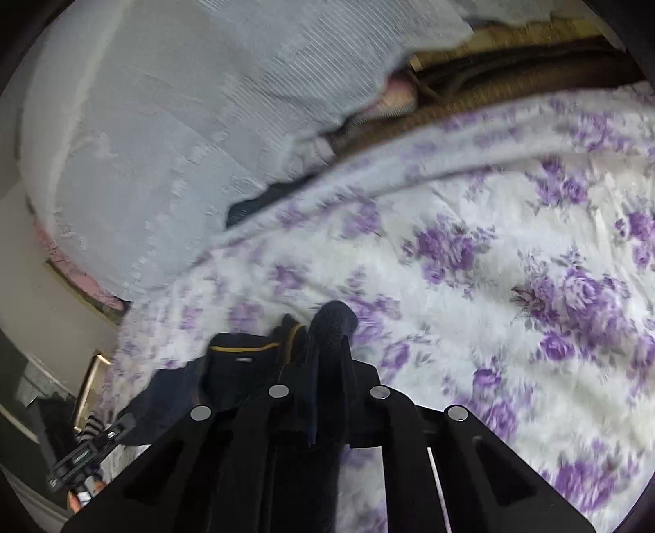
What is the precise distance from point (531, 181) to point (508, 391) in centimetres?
13.0

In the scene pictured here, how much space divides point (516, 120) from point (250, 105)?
37.4 cm

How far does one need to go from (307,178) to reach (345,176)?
0.208 metres

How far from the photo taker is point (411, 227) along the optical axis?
168 mm

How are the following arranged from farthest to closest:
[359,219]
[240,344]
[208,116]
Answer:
[208,116] → [240,344] → [359,219]

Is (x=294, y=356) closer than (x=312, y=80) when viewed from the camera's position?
Yes

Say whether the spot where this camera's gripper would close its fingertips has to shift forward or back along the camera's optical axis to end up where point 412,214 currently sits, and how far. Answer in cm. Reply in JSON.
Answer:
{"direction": "forward", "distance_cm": 4.2}

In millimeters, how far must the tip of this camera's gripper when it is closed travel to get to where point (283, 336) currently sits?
88

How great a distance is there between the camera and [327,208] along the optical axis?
24.4 cm

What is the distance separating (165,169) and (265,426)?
0.576m

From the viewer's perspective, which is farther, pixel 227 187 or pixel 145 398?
pixel 227 187

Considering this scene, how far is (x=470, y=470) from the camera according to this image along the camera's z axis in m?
0.044

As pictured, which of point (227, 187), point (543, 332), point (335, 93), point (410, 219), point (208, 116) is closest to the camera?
point (543, 332)

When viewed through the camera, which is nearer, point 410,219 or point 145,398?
point 410,219

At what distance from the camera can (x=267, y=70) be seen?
0.883 feet

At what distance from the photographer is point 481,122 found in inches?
6.70

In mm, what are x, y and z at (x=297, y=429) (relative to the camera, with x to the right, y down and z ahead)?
(-10, 47, 68)

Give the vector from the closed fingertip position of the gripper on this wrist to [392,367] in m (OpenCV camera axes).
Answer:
(0.038, 0.018, 0.017)

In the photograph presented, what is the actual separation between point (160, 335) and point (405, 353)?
0.488 meters

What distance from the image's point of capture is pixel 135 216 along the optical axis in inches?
20.33

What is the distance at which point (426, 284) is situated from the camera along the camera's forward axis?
6.09 inches

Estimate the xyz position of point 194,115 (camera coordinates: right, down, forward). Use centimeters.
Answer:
(-25.0, -30.3, 34.3)

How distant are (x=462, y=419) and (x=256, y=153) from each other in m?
0.463

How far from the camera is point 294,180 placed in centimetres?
42.6

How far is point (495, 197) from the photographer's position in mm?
132

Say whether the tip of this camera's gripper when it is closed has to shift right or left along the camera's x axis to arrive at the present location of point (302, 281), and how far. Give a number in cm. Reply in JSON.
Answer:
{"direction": "left", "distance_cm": 2.6}

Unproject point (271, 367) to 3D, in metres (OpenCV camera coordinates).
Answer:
(-0.051, 0.078, 0.208)
